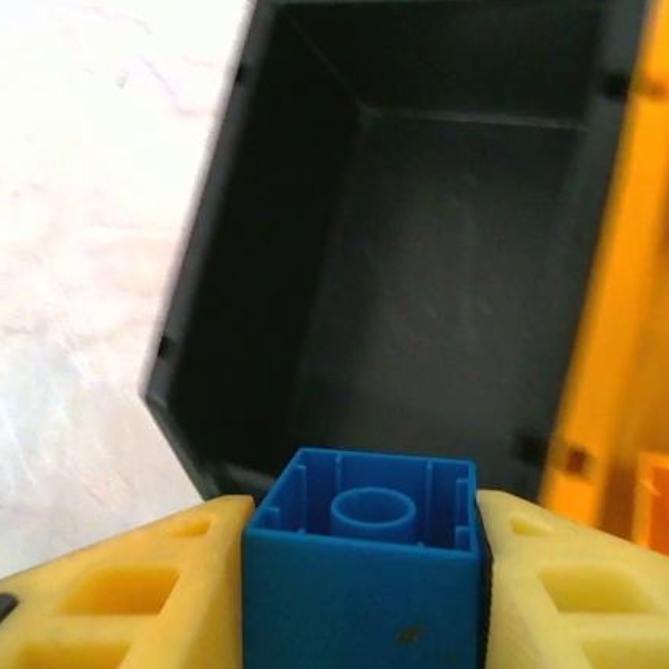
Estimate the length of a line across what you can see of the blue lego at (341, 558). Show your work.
Real size ~ 3.0 cm
Edges: (243, 558), (484, 558)
Size in the image = 484 - 243 = 241 px
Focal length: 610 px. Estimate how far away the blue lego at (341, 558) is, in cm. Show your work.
Distance = focal length * real size / size in the image = 610 * 3.0 / 241 = 7.6 cm
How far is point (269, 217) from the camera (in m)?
0.21
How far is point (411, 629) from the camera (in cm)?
7.4
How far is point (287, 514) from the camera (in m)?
0.09
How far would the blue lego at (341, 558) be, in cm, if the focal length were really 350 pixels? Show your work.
Distance = focal length * real size / size in the image = 350 * 3.0 / 241 = 4.4 cm
